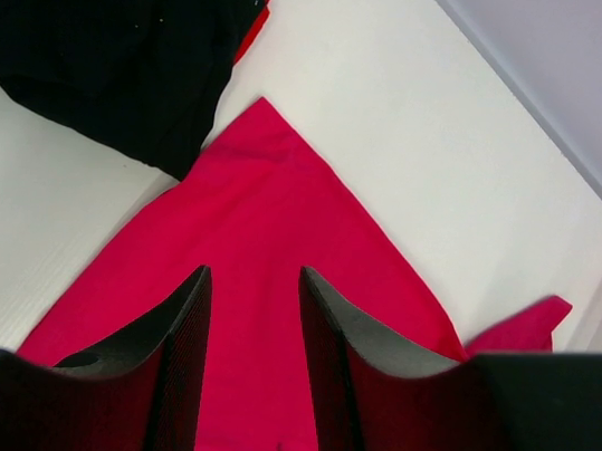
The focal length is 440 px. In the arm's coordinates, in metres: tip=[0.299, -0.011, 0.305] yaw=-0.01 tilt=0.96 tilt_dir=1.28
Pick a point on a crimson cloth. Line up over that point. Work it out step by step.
Crimson cloth: pixel (260, 211)
Where the gripper would land: (143, 254)
Gap right in the picture ≈ 0.118 m
Gap up in the picture ≈ 0.043 m
Picture right, in the arm's axes = (cos(yaw), sin(yaw)) = (cos(-0.01), sin(-0.01)) = (1.000, -0.010)
Picture up, in the arm's axes = (-sin(yaw), cos(yaw)) = (0.010, 1.000)
Move = gap right × picture right + gap up × picture up = 0.118 × (1.000, -0.010) + 0.043 × (0.010, 1.000) = (0.118, 0.042) m
Target = tip + move = (0.299, -0.011) + (0.118, 0.042) = (0.417, 0.031) m
Distance to move = √(0.118² + 0.042²) = 0.125 m
Lined up before the move (within 0.02 m)? 0.125 ≥ 0.02, so no
